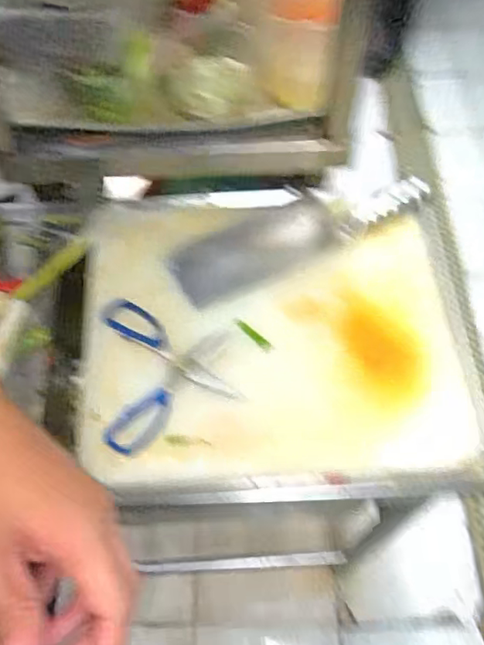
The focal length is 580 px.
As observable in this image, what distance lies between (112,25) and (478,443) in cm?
59.7

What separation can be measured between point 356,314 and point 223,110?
279 millimetres

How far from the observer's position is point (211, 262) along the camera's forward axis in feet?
2.229

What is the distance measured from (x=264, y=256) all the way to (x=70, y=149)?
25.4 centimetres

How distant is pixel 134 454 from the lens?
55.1cm

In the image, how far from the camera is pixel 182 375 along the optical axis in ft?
1.975

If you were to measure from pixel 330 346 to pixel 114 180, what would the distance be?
1.072 ft

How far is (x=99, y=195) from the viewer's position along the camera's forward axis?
0.727m

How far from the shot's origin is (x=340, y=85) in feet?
2.158

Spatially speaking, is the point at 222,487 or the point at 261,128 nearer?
the point at 222,487

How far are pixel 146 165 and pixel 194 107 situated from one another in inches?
3.33

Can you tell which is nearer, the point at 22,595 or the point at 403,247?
the point at 22,595

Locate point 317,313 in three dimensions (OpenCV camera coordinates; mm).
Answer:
(83, -9, 646)

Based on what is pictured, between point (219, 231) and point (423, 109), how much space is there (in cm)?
152.5

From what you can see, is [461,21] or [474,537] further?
[461,21]

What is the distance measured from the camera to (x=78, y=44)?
25.88 inches

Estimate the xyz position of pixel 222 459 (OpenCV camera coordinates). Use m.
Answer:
(-0.020, 0.135, 0.562)

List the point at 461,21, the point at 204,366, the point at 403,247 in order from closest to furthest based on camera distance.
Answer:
the point at 204,366
the point at 403,247
the point at 461,21

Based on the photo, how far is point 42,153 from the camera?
67.3 cm

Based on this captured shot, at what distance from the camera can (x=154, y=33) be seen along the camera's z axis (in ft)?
2.248

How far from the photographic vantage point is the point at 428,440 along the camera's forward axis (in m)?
0.572

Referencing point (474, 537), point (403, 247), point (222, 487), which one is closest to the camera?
point (222, 487)

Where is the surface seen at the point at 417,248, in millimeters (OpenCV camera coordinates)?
(196, -82, 663)
